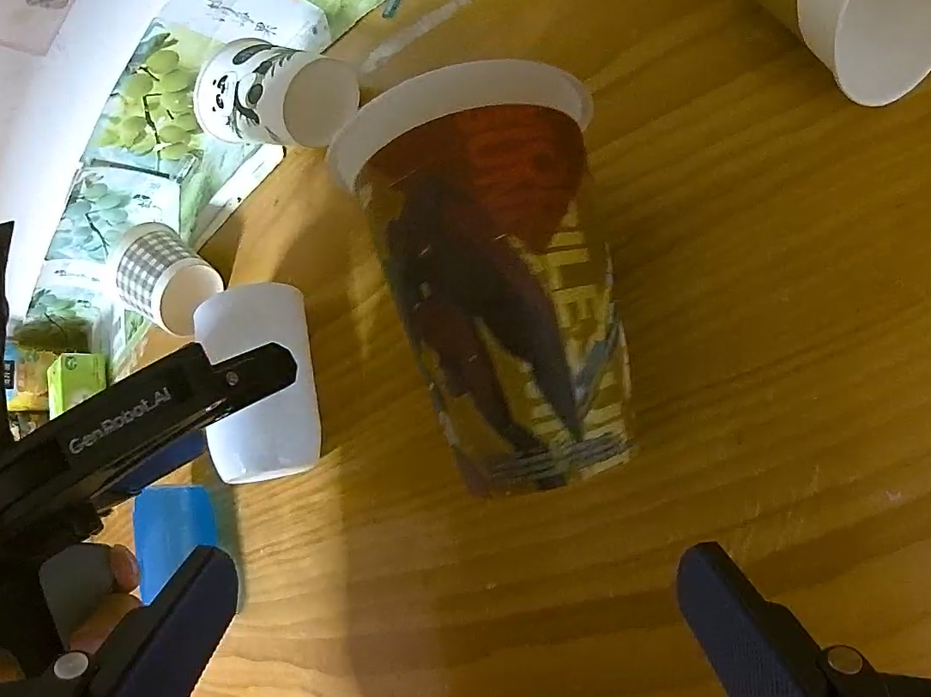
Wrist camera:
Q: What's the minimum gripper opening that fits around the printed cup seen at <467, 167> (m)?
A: 0.059 m wide.
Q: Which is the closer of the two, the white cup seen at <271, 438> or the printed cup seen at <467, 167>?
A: The printed cup is closer.
